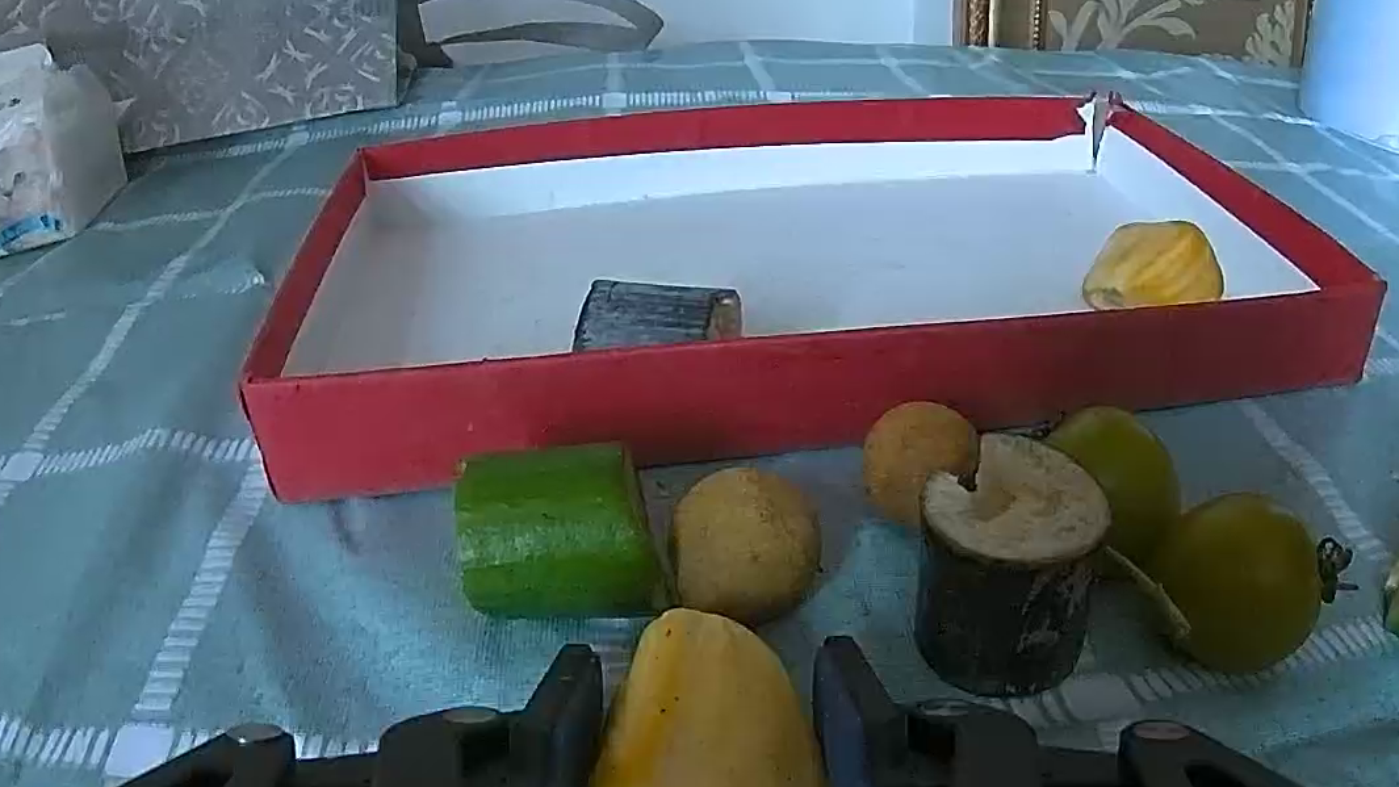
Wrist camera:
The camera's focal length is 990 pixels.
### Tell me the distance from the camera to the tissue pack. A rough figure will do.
About 366 millimeters from the camera.

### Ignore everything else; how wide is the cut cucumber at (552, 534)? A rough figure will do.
That'd be about 34 millimeters.

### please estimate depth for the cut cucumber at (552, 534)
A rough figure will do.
Maybe 172 millimeters.

